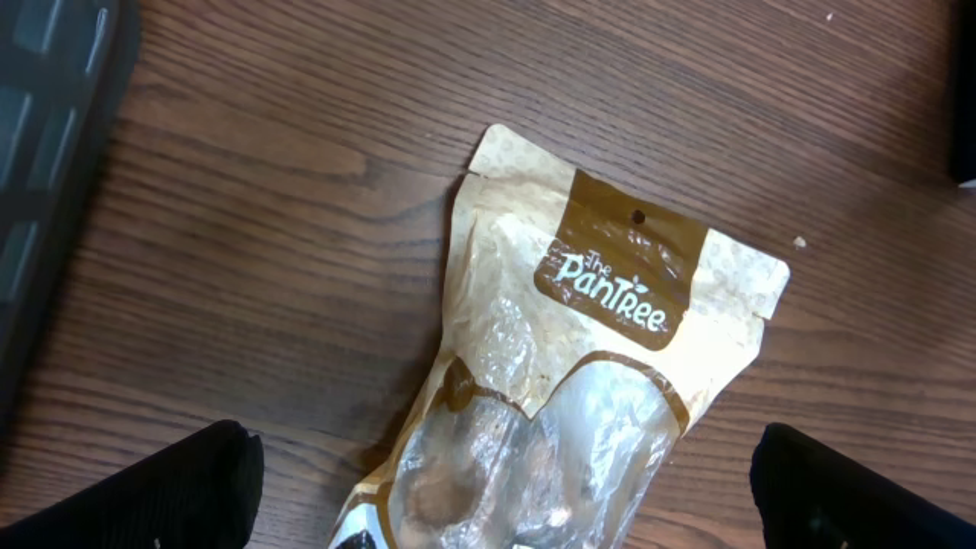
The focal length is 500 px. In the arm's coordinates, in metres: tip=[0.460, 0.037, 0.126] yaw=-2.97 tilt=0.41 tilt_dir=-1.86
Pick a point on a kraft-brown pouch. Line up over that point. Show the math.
Kraft-brown pouch: at (610, 336)
Spot straight below the gripper: (431, 325)
Error right in the image: about 0.075 m
Error up in the image: about -0.002 m
Image right, in the arm's axes = (cos(yaw), sin(yaw)) = (cos(-2.97), sin(-2.97)) = (-0.985, -0.171)
Image up, in the arm's axes = (-sin(yaw), cos(yaw)) = (0.171, -0.985)
Move = error right * image right + error up * image up = 0.075 * (-0.985, -0.171) + (-0.002) * (0.171, -0.985) = (-0.074, -0.011) m
Target = tip + move = (0.460, 0.037) + (-0.074, -0.011) = (0.386, 0.026) m
Length of the move = sqrt((-0.074)^2 + (-0.011)^2) = 0.075 m
Lined up before the move (within 0.02 m)? 0.075 >= 0.02, so no
